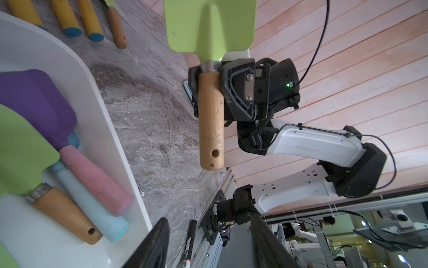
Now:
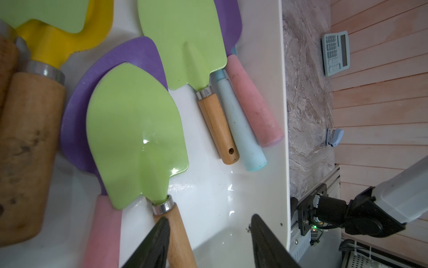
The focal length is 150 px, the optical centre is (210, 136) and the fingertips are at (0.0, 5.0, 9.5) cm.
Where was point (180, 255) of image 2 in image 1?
out of view
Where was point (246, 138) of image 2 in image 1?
[99, 215]
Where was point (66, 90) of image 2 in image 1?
out of view
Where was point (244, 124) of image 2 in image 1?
[95, 203]
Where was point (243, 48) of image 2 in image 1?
[83, 131]
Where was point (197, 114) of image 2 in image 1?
[37, 215]
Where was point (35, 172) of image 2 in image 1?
out of view
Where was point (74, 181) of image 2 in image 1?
out of view
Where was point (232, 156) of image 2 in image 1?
[94, 235]
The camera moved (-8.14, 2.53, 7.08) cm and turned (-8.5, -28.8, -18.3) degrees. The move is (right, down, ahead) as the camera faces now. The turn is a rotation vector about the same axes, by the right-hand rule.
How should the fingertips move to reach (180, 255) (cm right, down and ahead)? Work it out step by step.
In image 1: out of view, so can't triangulate
Depth by eye: about 12.8 cm
Right of the camera: about -2.5 cm
Down from the camera: about 9.4 cm
From the fingertips = (right, down, depth) - fingertips = (-2.5, 9.4, 12.8) - (0.0, 5.0, 9.5) = (-2.5, 4.4, 3.3) cm
Between the fingers? no
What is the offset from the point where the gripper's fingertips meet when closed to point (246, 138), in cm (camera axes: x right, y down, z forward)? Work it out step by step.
In image 1: (99, 215)
Lens distortion: small
With the camera's turn undone = (99, 215) rotated by (8.5, 28.8, 18.3) degrees = (181, 157)
Disparity in x = 181 - 246 = -65 px
Pixels from centre = 181 - 210 = -29 px
Depth = (focal length * move right - pixels from centre * move ahead) / disparity = (150 * (-8.14) - (-29) * 7.08) / (-65) = (-1221 - (-205.32)) / (-65) = -1015.68 / (-65) = 15.6 cm
Right of the camera = (x - centre x) * depth / focal length = (246 - 210) * 15.6 / 150 = 3.7 cm
Down from the camera = (y - centre y) * depth / focal length = (138 - 136) * 15.6 / 150 = 0.2 cm
From the fingertips = (right, down, depth) - fingertips = (3.7, 0.2, 15.6) - (0.0, 5.0, 9.5) = (3.7, -4.8, 6.1) cm
Between the fingers? no
